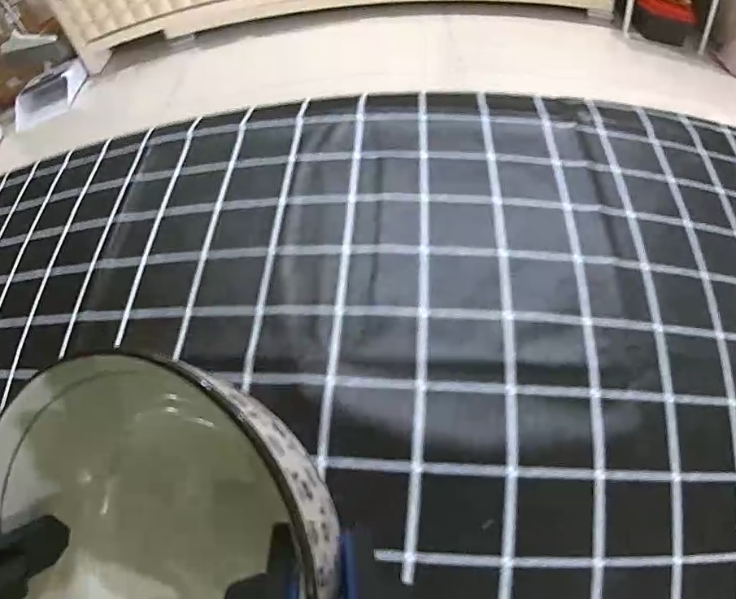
the depth at pixel column 190, row 242 in cm?
Roughly 35.4 cm.
Check whether pixel column 541, row 113 lies at a greater depth than pixel column 563, row 199.
Yes
Give me the depth of pixel column 186, row 49. [cm]
141.2 cm from the camera.
What's the distance to pixel column 313, row 22 from the camera position in cm?
That's 138.4 cm.
Give me the direct distance from pixel column 563, row 199 to pixel column 186, row 49. [cm]
I get 149.1 cm.
Give the depth of pixel column 370, row 124 relative to the camera. [cm]
Pixel column 370, row 124 sits about 40.1 cm away.
